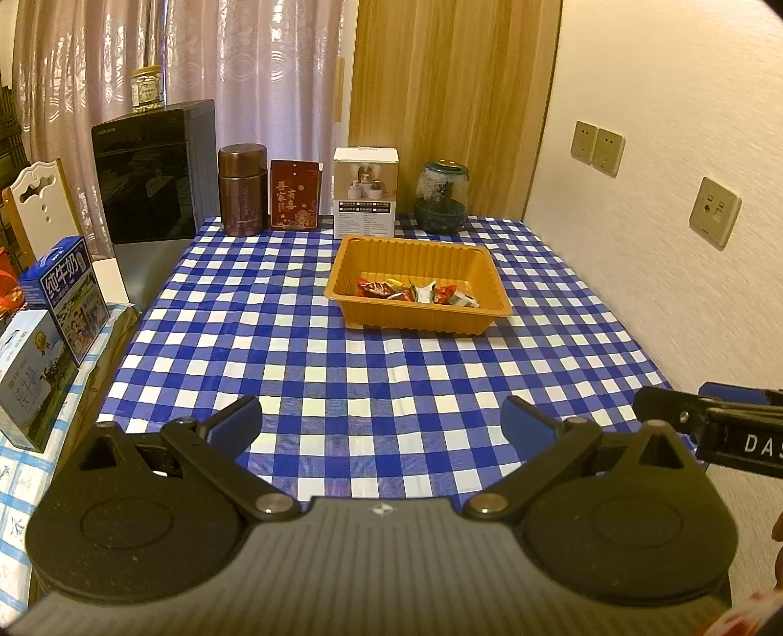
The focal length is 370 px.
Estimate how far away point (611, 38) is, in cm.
49.4
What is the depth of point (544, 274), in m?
0.743
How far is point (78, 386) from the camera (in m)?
0.662
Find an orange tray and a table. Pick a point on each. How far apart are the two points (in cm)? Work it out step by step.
Orange tray: at (416, 313), depth ≈ 52.6 cm
Table: at (304, 371), depth ≈ 46.9 cm
Offset in the image plane ≈ 17.0 cm
Depth offset = 52.6 - 46.9 = 5.7 cm
Straight-line distance = sqrt(offset in the image plane^2 + depth offset^2) = sqrt(17.0^2 + 5.7^2) = 17.9 cm
